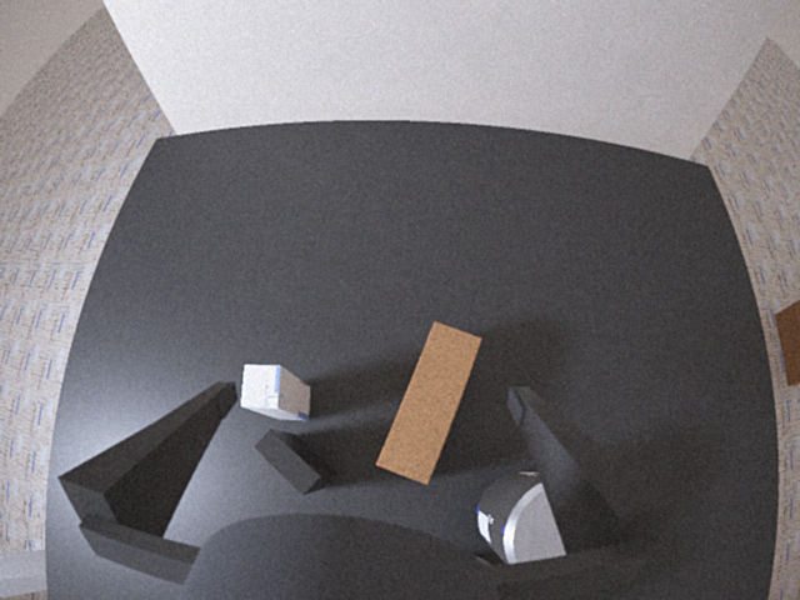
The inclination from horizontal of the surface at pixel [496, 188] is 0 degrees.
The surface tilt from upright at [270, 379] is 90 degrees.
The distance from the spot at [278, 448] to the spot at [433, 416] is 114 mm.
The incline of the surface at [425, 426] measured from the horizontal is 0 degrees.
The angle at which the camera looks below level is 67 degrees.
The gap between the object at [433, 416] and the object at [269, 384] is 75 mm.
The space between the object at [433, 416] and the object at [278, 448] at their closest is 40 mm.
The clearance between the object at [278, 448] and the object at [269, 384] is 13 mm.
